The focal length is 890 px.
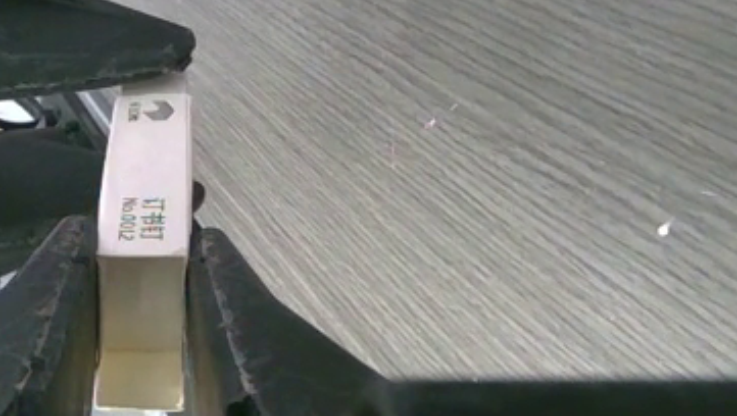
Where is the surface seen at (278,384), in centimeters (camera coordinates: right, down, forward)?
(-0.8, 1.6, 8.0)

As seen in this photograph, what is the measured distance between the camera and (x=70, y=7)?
0.576 feet

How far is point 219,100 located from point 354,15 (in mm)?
107

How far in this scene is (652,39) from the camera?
0.657 ft

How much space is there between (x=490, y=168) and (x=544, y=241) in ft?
0.080

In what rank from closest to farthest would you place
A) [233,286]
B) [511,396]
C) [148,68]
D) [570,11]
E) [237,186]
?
[511,396], [233,286], [148,68], [570,11], [237,186]

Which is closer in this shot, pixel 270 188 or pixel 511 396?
pixel 511 396

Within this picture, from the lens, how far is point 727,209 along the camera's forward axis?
0.631 ft

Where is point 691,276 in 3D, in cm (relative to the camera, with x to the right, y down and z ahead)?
(6.3, 1.3, 20.1)

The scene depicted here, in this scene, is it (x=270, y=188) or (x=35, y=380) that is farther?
(x=270, y=188)

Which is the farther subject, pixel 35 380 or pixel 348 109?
pixel 348 109

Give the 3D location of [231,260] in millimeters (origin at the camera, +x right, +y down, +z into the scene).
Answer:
(-19, 7, 120)

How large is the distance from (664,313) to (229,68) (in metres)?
0.213

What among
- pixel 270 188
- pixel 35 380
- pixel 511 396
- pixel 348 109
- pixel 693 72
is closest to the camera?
pixel 511 396

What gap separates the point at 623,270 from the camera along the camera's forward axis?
21.4 cm

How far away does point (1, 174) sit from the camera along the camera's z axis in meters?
0.193

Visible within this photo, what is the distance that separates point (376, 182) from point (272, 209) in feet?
0.237

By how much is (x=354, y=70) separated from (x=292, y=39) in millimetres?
40

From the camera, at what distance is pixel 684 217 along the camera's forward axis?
20.0 cm

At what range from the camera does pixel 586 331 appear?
22.5 centimetres

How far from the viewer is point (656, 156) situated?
0.204m

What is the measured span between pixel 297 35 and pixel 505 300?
12.7 centimetres

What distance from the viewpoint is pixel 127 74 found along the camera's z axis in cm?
16.4
